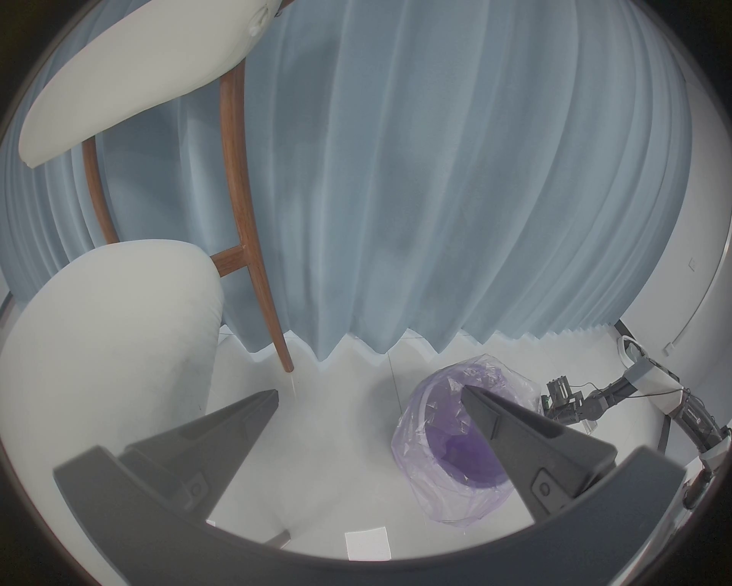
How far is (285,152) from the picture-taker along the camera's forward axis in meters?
0.242

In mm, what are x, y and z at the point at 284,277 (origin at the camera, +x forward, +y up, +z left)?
(401, 34, 172)

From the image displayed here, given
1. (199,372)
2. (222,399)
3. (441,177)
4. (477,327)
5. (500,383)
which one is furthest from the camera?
(477,327)

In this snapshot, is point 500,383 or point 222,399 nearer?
point 500,383

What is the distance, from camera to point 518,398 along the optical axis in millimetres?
292

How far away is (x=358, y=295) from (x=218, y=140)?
0.399m

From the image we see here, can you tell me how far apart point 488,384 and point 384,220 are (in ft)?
1.224

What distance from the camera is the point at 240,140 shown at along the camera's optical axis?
141 millimetres

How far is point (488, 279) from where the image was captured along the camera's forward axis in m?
0.409

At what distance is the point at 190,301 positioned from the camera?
120mm

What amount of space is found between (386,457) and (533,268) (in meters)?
0.632

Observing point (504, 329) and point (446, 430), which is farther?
point (504, 329)

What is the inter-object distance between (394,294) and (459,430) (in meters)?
0.288

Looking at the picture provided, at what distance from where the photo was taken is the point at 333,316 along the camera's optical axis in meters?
0.462

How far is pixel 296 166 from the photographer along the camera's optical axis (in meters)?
0.243

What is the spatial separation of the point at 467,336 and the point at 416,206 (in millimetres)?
591

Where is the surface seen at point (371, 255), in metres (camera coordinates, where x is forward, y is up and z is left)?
(0.396, 0.078, -0.011)

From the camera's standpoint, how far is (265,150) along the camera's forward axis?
0.804ft

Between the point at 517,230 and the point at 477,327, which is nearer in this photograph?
the point at 517,230

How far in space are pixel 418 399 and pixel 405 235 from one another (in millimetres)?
277

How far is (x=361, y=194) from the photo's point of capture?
323 mm

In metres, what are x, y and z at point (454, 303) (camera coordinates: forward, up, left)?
(0.490, -0.026, -0.230)

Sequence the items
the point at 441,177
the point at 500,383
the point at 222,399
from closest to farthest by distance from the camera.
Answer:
the point at 441,177
the point at 500,383
the point at 222,399
